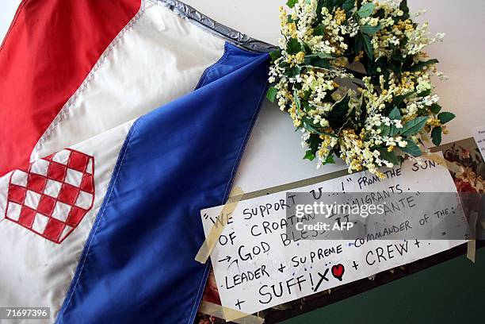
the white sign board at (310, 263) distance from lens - 39.5 inches
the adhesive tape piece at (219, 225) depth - 39.0 inches
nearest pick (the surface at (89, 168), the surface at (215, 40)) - the surface at (89, 168)
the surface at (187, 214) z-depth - 38.4 inches
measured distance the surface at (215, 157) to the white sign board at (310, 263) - 9.6 inches
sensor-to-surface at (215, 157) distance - 40.1 inches
